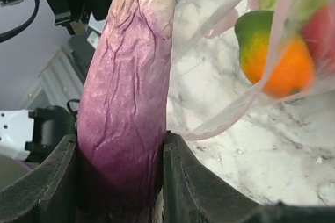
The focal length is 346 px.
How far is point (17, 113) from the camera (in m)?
0.486
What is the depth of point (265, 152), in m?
0.426
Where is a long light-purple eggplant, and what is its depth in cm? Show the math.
Position in the image: (127, 77)
Endpoints: (80, 104), (165, 109)
Size in the image = √((165 - 80)² + (109 - 104)²) = 85 px
Physical size ≈ 3.1 cm
Distance from the camera = focal length · physical size / size in the image = 346 · 3.1 / 85 = 12.6 cm
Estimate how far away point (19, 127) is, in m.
0.479
